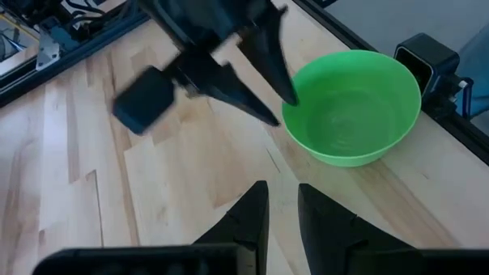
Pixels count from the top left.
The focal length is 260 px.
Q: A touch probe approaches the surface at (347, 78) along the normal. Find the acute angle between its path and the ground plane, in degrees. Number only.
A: 17
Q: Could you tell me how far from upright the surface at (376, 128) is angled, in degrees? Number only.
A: 87
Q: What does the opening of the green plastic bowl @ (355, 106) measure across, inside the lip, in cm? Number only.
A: 10.9
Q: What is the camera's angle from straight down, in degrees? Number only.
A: 37
